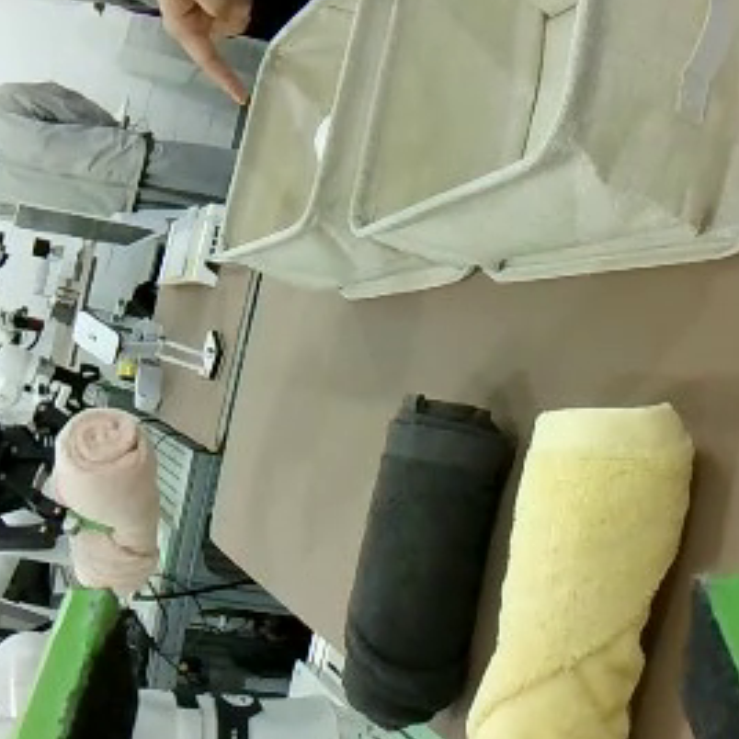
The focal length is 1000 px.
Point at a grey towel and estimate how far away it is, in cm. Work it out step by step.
Location: (428, 558)
Endpoints: (388, 729), (458, 403)
Span in the image = sqrt((458 - 388)^2 + (729 - 403)^2) = 333 px
Actual span: about 21.3 cm
Distance = focal length * actual span / span in the image = 1000 * 21.3 / 333 = 64.0 cm
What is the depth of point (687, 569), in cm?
47.5
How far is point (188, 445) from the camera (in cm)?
217.3
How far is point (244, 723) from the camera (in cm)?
103.0
